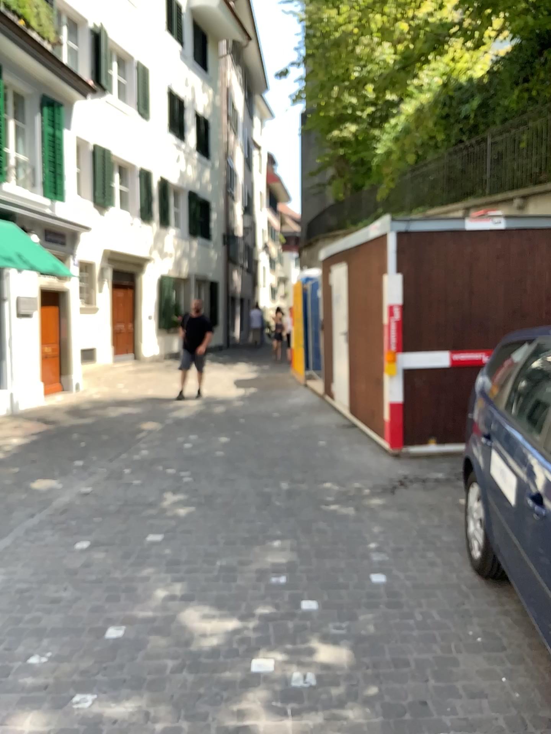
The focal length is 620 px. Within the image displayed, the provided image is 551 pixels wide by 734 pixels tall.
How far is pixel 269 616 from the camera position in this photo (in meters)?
3.20

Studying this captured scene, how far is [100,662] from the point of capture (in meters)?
2.84

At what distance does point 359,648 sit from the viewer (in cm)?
288

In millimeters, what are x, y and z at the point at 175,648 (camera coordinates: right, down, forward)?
(-479, 1336, 2932)

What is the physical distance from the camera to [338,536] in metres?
4.26

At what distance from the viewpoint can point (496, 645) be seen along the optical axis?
2.86 m

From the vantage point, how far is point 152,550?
4086 mm

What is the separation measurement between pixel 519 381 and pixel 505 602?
116 centimetres

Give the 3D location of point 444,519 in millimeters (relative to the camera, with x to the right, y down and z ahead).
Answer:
(1207, 1107, 4465)

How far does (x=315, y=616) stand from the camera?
3.18m

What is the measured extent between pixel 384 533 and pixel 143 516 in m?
1.81

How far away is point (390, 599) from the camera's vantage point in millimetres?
3336

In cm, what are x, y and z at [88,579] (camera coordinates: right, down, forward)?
(-112, 128, 370)

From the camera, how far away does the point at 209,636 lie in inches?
119
